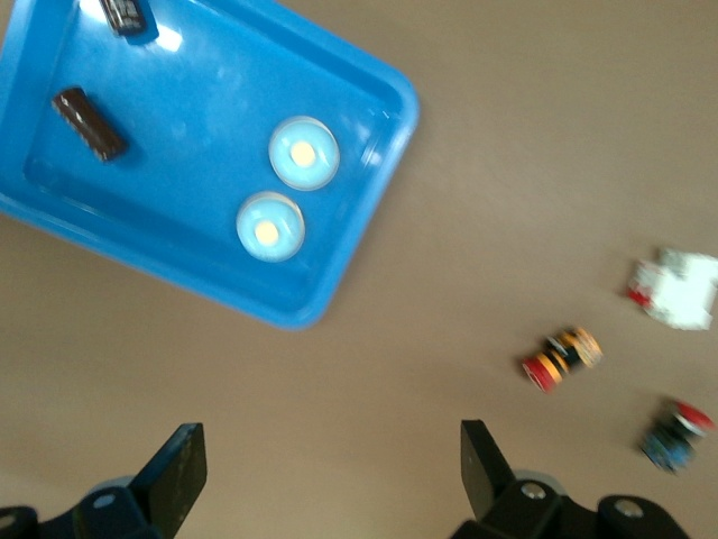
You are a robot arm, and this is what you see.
Operator: Let me know whether pixel column 269, row 404 is farther from the camera than 0.3 meters. Answer yes or no.
Robot: yes
Operator: Let me know whether pixel column 159, row 104 is farther from the camera than 0.2 meters. Answer yes or no.
Robot: yes
Operator: Let me know whether pixel column 121, row 282 is farther from the camera than 0.6 meters. Answer yes or no.
Robot: no
Operator: Let me know whether pixel column 137, row 33 is farther from the camera than 0.8 meters. Answer yes or no.
Robot: no
Operator: Let me know whether pixel column 77, row 249 is farther from the camera than 0.8 meters. Answer yes or no.
Robot: no
